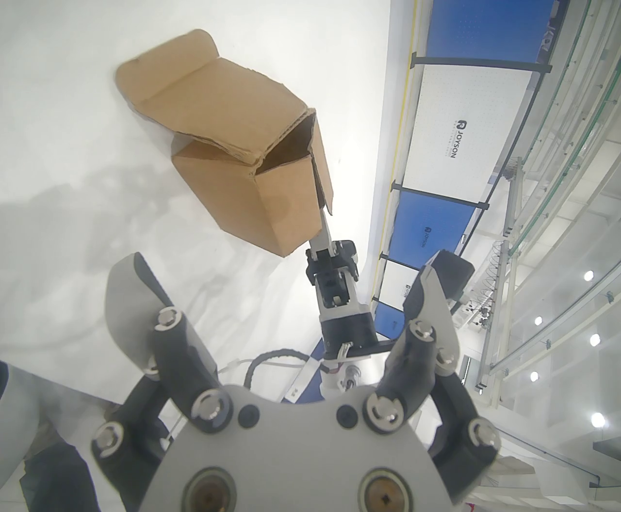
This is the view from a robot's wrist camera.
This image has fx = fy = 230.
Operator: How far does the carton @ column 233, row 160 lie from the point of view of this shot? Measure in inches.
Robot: 5.5 in
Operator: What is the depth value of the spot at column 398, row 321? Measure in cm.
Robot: 521.5 cm
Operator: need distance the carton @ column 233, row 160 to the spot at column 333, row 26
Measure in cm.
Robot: 25.8 cm
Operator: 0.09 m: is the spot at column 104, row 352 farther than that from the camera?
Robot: yes
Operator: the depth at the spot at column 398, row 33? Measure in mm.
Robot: 1827 mm
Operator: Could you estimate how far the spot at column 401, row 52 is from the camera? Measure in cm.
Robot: 200.3 cm
